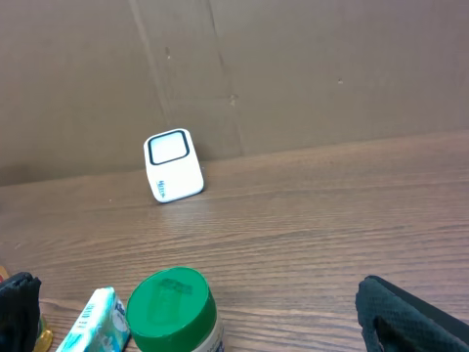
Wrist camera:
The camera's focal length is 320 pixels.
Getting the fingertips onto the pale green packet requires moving 3.7 in to the left, 6.6 in down and 4.7 in forward.
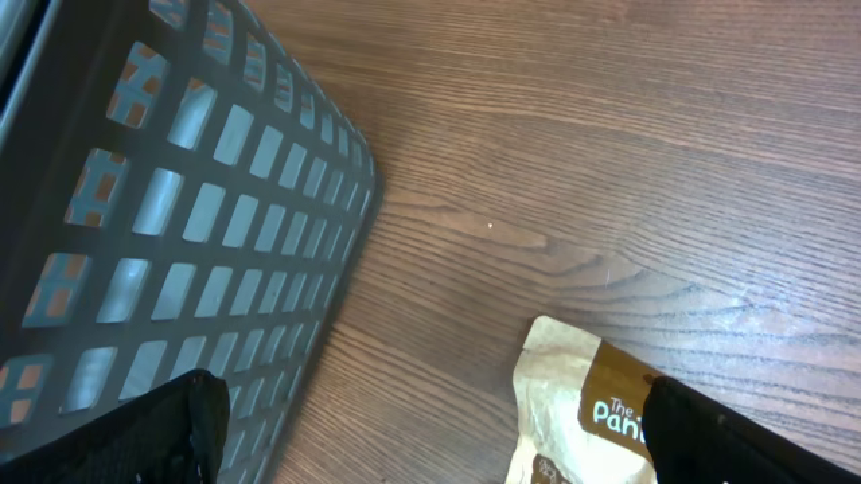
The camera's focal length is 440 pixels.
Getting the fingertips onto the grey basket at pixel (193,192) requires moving 3.8 in to the left, 0.5 in up and 3.9 in forward.
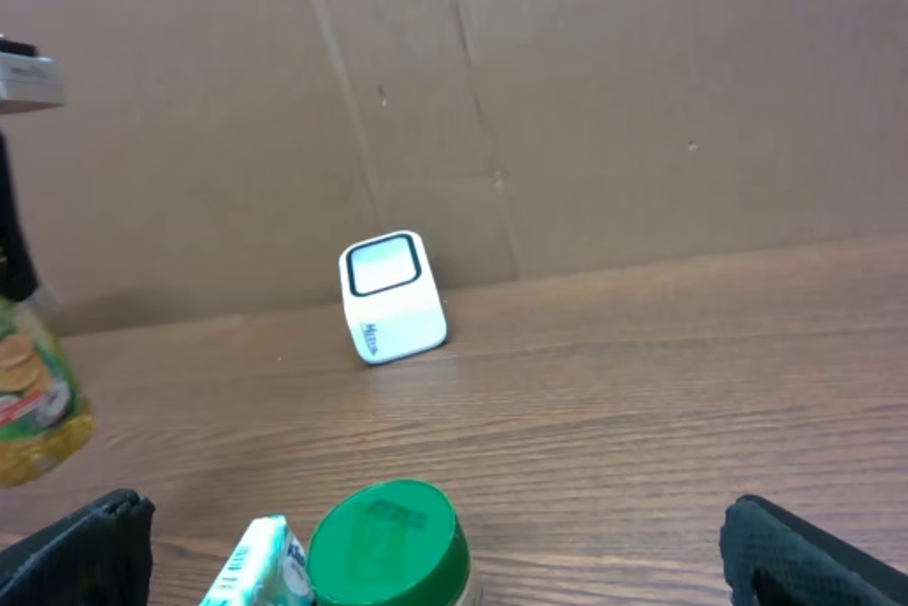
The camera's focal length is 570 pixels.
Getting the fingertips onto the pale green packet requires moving 3.7 in to the left, 6.6 in down and 4.8 in forward.
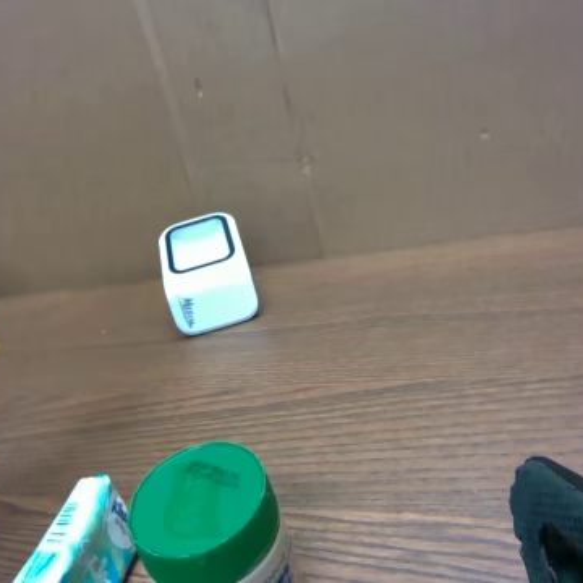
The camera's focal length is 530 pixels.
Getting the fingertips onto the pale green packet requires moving 3.7 in to the left, 6.6 in down and 4.8 in forward.
